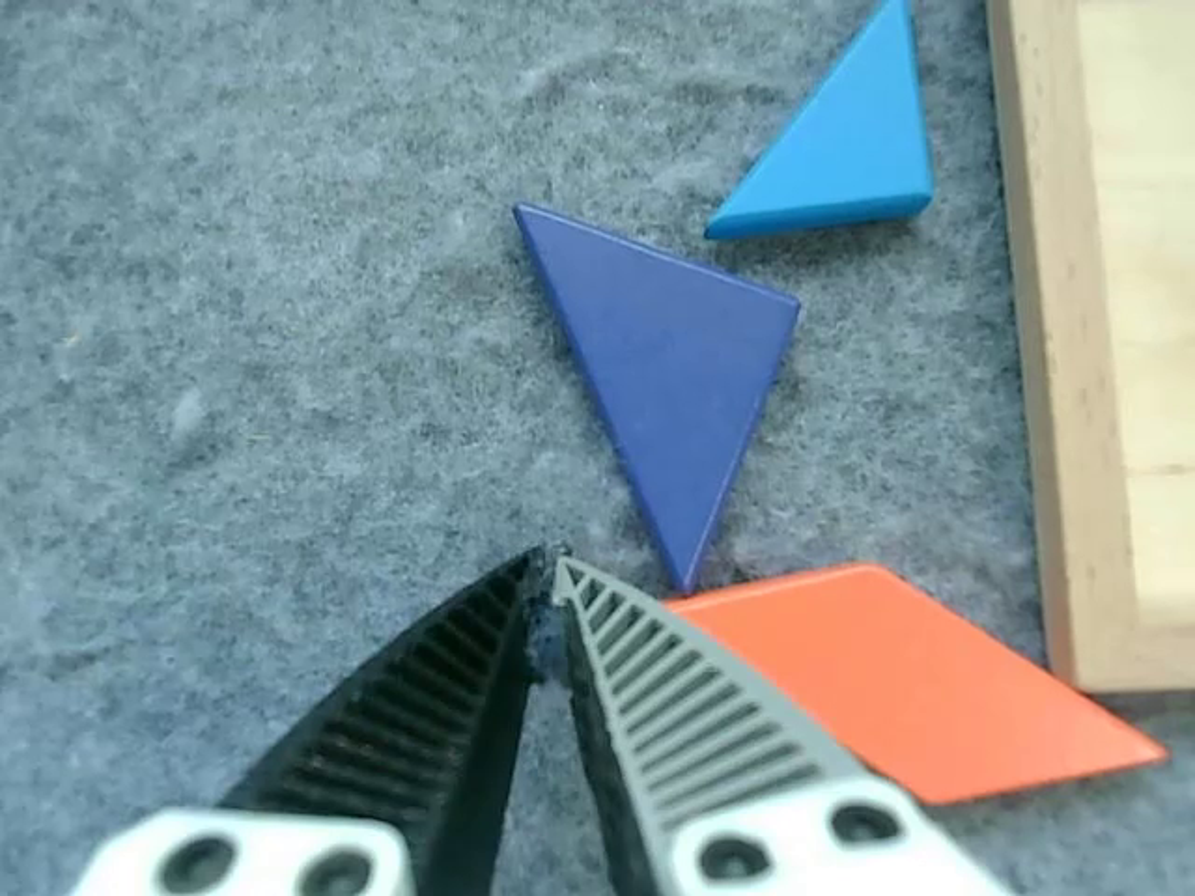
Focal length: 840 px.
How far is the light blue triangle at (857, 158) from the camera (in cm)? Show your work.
Actual size ≈ 2.3 cm
Endpoints: (800, 113), (921, 209)
Apparent size = sqrt((921 - 800)^2 + (209 - 113)^2) = 154 px
Distance from the camera = focal length * actual size / apparent size = 840 * 2.3 / 154 = 12.5 cm
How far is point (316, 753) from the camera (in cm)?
8.6
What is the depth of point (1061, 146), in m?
0.125
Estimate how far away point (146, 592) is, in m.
0.140
